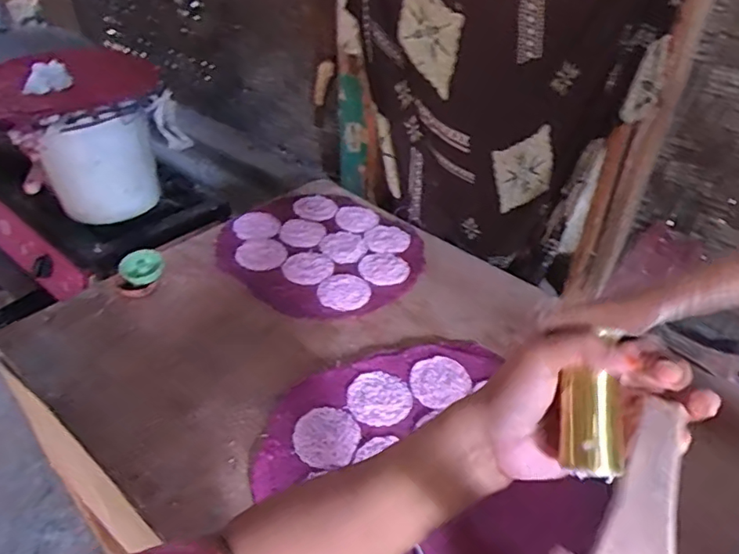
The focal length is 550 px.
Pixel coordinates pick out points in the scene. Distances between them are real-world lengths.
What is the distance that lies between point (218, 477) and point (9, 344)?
40.0cm

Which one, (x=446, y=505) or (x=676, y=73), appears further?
(x=676, y=73)

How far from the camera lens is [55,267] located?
118.3cm

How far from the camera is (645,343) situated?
0.314 metres

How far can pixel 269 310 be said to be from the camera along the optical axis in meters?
0.853

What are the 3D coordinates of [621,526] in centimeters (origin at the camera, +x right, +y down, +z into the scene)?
(13.4, 13.3, 28.8)

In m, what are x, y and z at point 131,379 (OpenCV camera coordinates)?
(-0.319, 0.138, 0.736)

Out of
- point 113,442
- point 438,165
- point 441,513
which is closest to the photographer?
point 441,513

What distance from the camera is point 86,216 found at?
3.750 feet

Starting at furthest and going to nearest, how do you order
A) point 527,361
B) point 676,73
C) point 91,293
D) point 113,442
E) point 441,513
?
point 91,293, point 676,73, point 113,442, point 441,513, point 527,361

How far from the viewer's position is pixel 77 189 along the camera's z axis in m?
1.052

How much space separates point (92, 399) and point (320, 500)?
0.467 meters

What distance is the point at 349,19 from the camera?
1.020m

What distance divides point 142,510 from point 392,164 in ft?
2.273

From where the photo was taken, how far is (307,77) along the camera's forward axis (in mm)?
1423

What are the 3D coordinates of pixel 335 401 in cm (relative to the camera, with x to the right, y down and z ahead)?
(-4.3, 15.9, 69.4)

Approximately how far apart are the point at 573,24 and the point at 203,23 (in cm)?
118.1

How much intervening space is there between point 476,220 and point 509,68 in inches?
10.62

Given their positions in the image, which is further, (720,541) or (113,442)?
(113,442)

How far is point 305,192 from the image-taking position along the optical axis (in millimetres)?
1107

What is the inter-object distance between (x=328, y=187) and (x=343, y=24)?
309 millimetres

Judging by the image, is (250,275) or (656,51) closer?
(656,51)

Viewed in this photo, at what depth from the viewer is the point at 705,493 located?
0.608 metres
